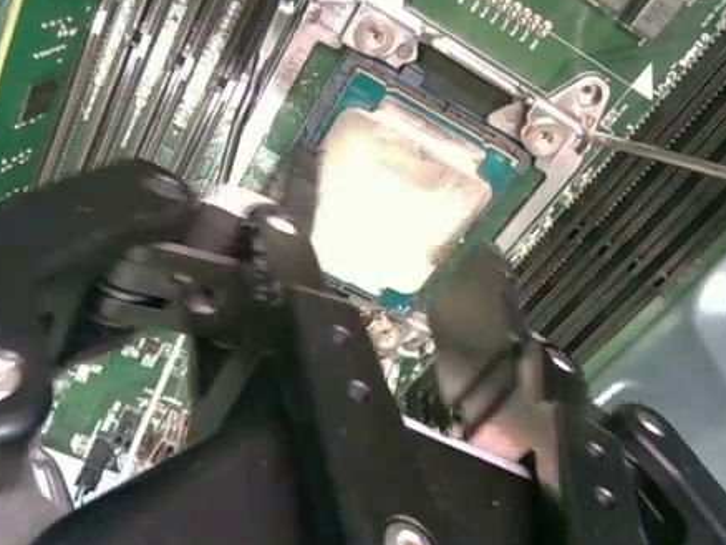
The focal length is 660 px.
Operator: Out of the cpu at [398, 197] and pixel [184, 222], which one is the farther away?
Robot: The cpu at [398, 197]
Operator: Tell me the distance from the viewpoint to pixel [479, 67]. I need it in inches. No need to be exact.
Robot: Around 6 in
Operator: What margin of depth does pixel [647, 95] have over pixel [193, 265]? I need it in inches. No need to be exact.
Robot: Around 2 in
Operator: How far into the scene is pixel [413, 164], counting from the camera? I need it in inches. No need to be exact.
Robot: Around 6 in
Operator: Relative to the camera, is pixel [48, 43] farther off than pixel [150, 416]? Return a boolean.
Robot: False
Operator: Find the real distance, not the image one, between pixel [150, 416] and the cpu at [398, 197]. I need it in inches. No need to be exact.
Robot: Around 5 in
